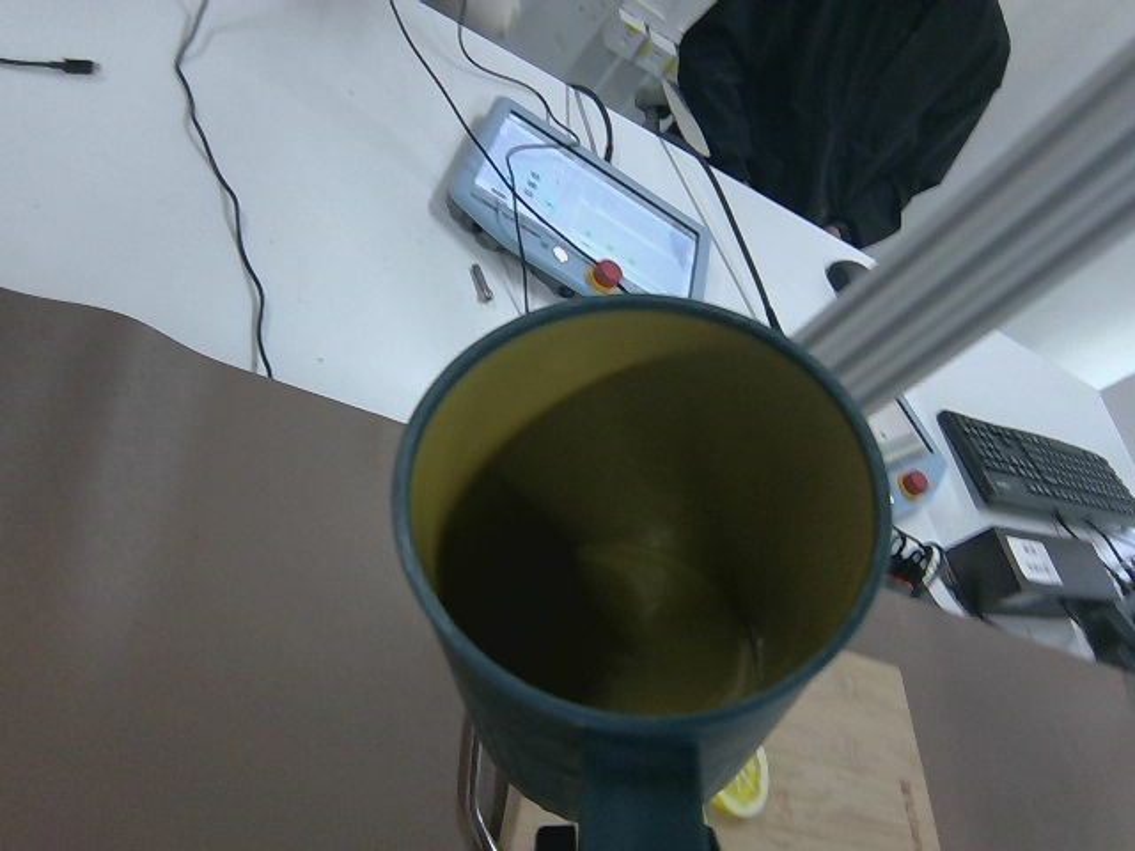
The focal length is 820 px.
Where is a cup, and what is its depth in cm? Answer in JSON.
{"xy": [644, 515], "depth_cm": 18.4}
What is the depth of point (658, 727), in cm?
10.0
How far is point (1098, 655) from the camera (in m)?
1.023
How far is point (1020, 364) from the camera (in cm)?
141.9
